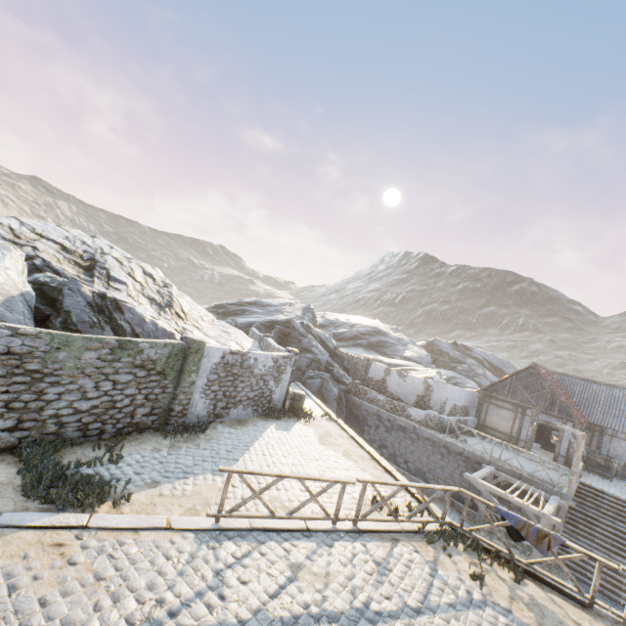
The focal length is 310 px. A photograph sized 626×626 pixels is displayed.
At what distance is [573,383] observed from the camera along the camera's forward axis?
25.1m

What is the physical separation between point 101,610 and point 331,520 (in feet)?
16.5

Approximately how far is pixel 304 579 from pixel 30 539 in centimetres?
489

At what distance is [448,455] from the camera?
1889 cm

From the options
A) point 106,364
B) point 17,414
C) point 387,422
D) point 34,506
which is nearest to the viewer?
point 34,506

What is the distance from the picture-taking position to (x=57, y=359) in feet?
25.7

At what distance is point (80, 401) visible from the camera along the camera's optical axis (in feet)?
27.7

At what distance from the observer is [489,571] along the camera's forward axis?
304 inches

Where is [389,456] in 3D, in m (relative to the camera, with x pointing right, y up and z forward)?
(5.16, -9.64, 21.05)

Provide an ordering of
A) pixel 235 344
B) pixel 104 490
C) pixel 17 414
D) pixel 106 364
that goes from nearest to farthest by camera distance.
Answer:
pixel 104 490, pixel 17 414, pixel 106 364, pixel 235 344

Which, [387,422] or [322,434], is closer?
[322,434]

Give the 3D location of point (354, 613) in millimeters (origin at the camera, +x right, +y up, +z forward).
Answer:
(741, -5360, 5578)

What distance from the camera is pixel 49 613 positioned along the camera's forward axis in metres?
4.33

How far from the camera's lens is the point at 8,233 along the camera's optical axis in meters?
13.6

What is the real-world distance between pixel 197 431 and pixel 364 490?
6.14 meters

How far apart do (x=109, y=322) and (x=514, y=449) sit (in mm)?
24763

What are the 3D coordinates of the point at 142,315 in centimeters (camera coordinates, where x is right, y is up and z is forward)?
(-656, -9, 1203)

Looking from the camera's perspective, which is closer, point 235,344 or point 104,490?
point 104,490

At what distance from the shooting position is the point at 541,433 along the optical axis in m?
25.3

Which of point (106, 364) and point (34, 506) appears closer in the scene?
point (34, 506)

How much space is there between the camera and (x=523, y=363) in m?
75.6

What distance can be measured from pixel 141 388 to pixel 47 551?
191 inches

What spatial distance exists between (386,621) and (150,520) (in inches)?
192
